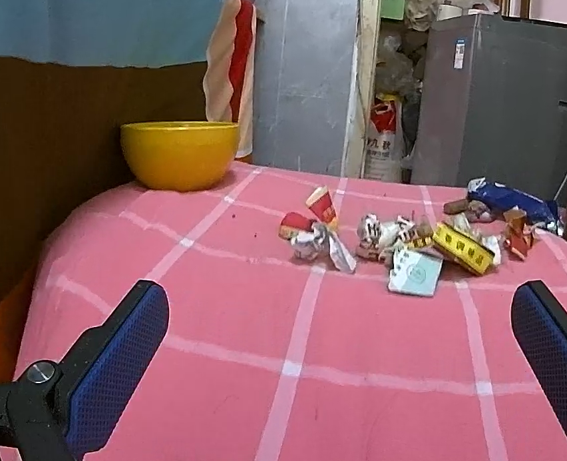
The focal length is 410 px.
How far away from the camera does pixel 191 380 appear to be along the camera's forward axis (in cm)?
19.9

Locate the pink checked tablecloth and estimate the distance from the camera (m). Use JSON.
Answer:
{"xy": [321, 418], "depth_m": 0.182}

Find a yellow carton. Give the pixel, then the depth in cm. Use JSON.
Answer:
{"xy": [464, 248], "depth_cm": 28.0}

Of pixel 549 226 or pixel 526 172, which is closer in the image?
pixel 549 226

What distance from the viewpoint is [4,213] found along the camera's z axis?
0.227 metres

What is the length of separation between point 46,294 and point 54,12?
0.176 metres

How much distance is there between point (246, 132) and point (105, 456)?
2.098 feet

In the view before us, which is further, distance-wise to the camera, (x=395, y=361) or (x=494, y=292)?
(x=494, y=292)

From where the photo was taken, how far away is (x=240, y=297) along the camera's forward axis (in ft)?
0.859

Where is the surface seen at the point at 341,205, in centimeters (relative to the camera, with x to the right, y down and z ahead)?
(6.4, -2.7, 44.5)

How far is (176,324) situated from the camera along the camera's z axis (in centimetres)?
23.4

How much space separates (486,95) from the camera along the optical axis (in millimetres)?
1118

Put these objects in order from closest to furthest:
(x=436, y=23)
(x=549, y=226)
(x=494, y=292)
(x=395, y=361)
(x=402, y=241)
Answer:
1. (x=395, y=361)
2. (x=494, y=292)
3. (x=402, y=241)
4. (x=549, y=226)
5. (x=436, y=23)

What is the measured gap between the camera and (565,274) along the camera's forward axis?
278 millimetres

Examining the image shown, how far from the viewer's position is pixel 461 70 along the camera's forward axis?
45.51 inches

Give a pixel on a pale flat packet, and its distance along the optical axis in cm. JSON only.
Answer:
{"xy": [417, 275], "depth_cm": 27.1}

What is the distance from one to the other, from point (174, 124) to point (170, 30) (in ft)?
0.387

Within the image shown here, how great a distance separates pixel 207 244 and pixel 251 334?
4.24 inches

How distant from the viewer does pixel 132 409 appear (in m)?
0.178

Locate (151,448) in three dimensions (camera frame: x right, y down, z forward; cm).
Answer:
(-6.1, 10.0, 15.9)

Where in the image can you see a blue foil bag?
(514, 200)
